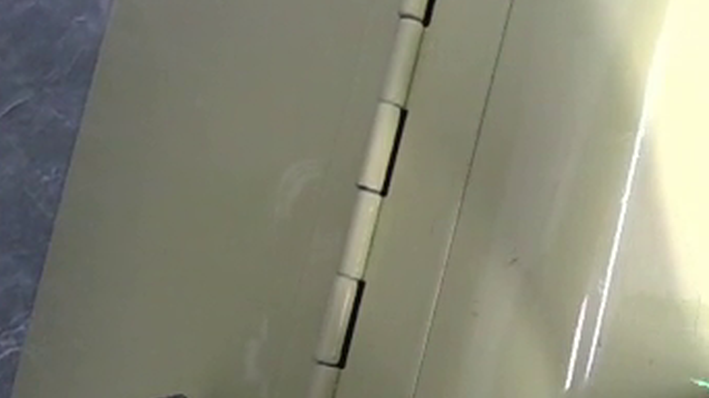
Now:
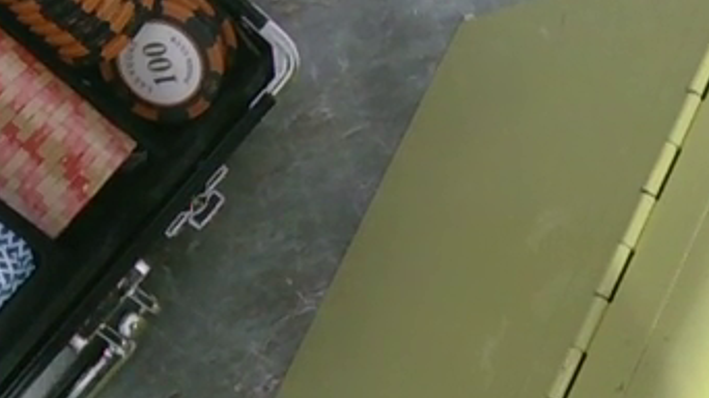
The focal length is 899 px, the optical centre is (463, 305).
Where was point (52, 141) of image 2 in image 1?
out of view
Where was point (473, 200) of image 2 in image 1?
[164, 194]
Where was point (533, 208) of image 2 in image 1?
[231, 209]
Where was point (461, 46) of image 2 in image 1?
out of view
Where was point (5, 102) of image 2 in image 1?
out of view
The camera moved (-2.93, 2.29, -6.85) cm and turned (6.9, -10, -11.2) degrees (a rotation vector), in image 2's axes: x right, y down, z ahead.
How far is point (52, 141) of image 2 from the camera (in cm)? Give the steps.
Same point in image 1: out of view, so can't triangulate
Depth ≈ 25.7 cm
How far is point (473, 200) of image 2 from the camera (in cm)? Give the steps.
Same point in image 1: (164, 194)
Lens distortion: small
Without the rotation = (164, 194) rotated by (-6.9, 10, 11.2) degrees = (347, 266)
Parallax in x = 347 − 473 = -126 px
Pixels from centre = 347 − 463 = -116 px
Depth = (focal length × move right − pixels from centre × move ahead) / parallax = (899 × (-2.93) − (-116) × (-6.85)) / (-126) = (-2634.07 − 794.6) / (-126) = -3428.67 / (-126) = 27.2 cm
